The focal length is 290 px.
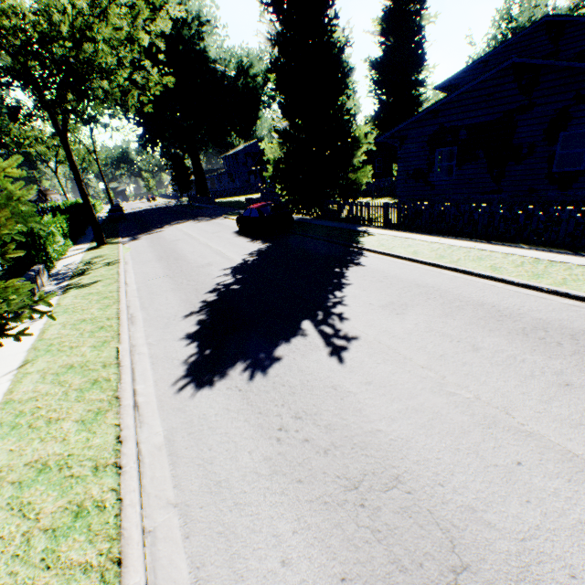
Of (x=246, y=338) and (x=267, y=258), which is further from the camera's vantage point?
(x=267, y=258)

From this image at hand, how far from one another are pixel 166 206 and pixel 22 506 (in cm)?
5900

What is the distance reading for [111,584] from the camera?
259 cm

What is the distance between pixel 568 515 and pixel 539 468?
1.54 feet

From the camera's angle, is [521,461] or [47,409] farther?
[47,409]

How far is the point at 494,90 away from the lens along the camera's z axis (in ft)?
44.1

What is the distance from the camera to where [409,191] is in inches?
685

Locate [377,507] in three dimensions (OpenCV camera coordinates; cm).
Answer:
(88, 221, 301)

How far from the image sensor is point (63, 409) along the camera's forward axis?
190 inches

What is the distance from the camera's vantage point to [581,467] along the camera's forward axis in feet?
10.3

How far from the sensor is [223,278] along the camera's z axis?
34.9 feet

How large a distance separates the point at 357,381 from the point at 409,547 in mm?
2272

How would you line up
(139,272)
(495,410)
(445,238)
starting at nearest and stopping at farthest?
(495,410)
(445,238)
(139,272)

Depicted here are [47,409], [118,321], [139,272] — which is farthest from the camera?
[139,272]

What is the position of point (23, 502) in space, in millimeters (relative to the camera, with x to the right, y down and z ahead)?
(-3129, 2439, 3400)

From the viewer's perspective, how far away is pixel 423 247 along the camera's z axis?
11.0 m

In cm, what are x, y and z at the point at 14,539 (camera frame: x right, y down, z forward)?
(-288, 256, 303)

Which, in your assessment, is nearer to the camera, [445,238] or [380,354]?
[380,354]

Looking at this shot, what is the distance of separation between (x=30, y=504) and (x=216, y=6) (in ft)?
167

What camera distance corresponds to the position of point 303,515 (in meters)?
3.03

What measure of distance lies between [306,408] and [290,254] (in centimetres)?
891

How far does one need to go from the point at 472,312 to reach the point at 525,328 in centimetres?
99

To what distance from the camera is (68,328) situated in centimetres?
784
